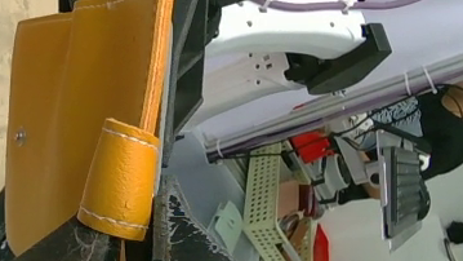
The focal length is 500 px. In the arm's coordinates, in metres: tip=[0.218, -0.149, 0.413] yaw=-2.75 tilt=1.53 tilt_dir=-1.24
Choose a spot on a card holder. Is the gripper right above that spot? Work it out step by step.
Card holder: at (89, 127)
Going straight down, the gripper lands at: (34, 225)
Gap right in the picture ~ -0.023 m, after correcting for the viewing angle (in raw pixels, the point is right of the landing spot)
Gap up in the picture ~ 0.008 m
Picture right, in the arm's axes = (cos(yaw), sin(yaw)) = (cos(-2.75), sin(-2.75)) = (-0.924, -0.382)
Picture up, in the arm's axes = (-sin(yaw), cos(yaw)) = (0.382, -0.924)
Move = gap right * picture right + gap up * picture up = -0.023 * (-0.924, -0.382) + 0.008 * (0.382, -0.924) = (0.024, 0.001) m
New position = tip + move = (0.218, -0.149) + (0.024, 0.001) = (0.242, -0.148) m
Distance to move = sqrt(0.024**2 + 0.001**2) = 0.024 m
Lined up (within 0.02 m)? 0.024 >= 0.02, so no
